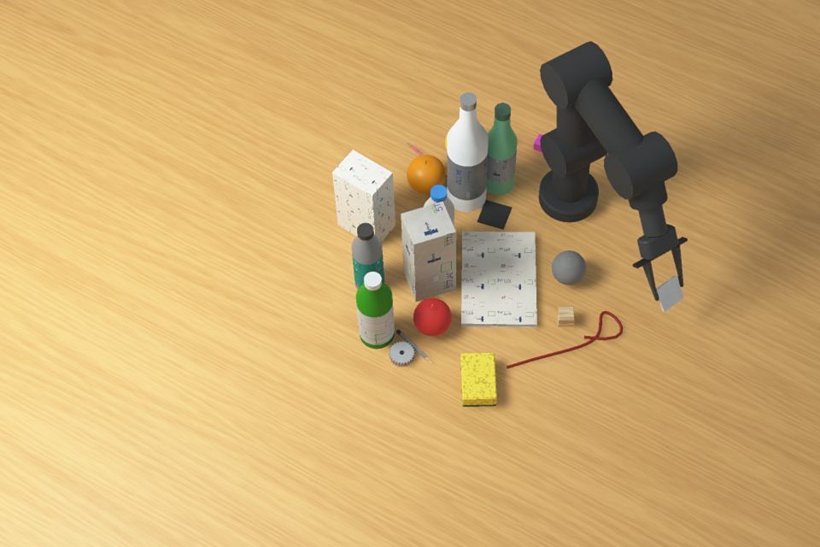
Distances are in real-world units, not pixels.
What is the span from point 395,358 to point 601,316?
1.279 ft

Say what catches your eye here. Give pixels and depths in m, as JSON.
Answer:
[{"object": "ball", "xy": [569, 267], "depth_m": 2.762}]

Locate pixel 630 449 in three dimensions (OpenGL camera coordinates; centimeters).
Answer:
(38.6, -30.9, -263.2)

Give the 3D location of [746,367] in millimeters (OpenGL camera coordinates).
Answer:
(608, -169, -2714)

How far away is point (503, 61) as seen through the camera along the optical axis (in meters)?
3.10

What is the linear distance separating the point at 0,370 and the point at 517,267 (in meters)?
0.97

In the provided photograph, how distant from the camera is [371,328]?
2687 millimetres

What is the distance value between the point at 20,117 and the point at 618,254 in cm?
123.5

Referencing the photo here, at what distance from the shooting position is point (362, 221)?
2.82 metres

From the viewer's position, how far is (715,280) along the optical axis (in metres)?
2.81

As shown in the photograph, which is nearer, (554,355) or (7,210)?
(554,355)

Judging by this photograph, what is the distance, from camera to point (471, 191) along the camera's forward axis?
9.336 feet

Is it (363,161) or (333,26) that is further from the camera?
(333,26)

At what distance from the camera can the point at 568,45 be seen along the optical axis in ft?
10.23

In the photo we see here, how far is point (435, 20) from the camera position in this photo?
10.373ft

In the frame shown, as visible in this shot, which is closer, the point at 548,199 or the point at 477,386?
the point at 477,386

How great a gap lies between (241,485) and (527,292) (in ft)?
2.08

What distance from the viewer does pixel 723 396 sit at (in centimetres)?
268.4
